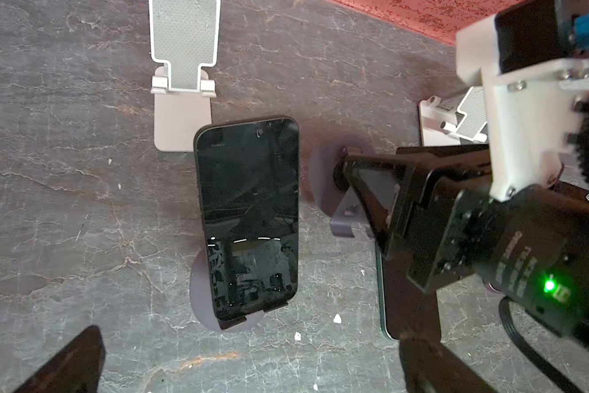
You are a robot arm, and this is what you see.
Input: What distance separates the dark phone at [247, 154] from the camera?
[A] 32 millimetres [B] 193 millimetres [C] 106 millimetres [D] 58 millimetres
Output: [B]
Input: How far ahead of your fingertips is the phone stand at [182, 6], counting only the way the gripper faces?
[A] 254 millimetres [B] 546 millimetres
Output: [A]
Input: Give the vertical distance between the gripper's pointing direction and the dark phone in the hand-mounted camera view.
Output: up 9 millimetres
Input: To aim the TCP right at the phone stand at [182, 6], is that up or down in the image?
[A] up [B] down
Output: [A]
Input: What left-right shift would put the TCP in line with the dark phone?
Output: left 3 millimetres
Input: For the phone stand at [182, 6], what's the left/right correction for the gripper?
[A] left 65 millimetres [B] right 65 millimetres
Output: [A]
